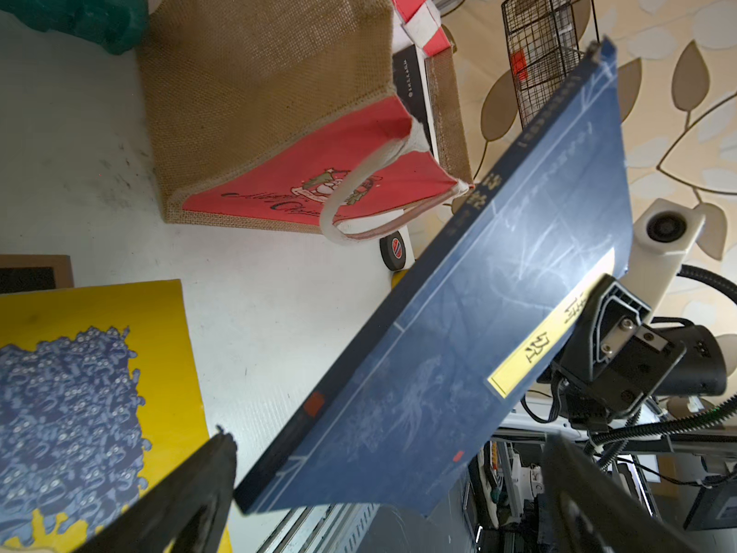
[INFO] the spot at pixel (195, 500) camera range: 8 cm.
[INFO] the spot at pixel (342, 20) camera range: 23 cm.
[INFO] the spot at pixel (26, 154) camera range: 23 cm.
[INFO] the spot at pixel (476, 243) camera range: 11 cm.
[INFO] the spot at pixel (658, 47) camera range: 54 cm.
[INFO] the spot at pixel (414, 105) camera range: 38 cm.
